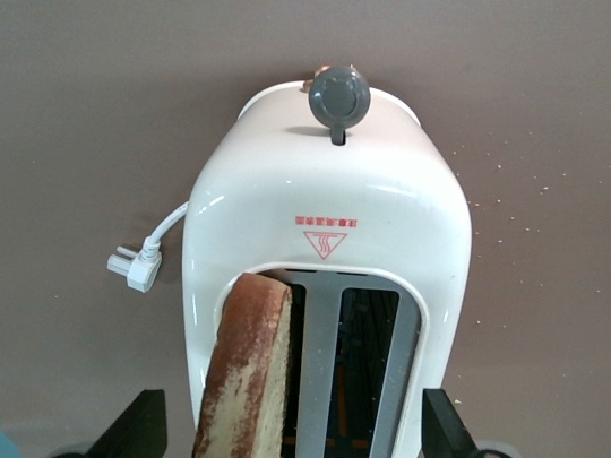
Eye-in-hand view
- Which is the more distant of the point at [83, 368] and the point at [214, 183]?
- the point at [83, 368]
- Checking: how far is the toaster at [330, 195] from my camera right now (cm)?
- 16.6cm
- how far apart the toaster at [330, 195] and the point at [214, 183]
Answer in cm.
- 4.6cm
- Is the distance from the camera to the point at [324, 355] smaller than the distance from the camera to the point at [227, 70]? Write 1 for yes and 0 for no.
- 1
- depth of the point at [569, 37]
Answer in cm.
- 28.5cm
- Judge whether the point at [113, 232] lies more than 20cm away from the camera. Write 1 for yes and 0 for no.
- 1
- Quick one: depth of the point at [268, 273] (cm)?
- 18.5cm
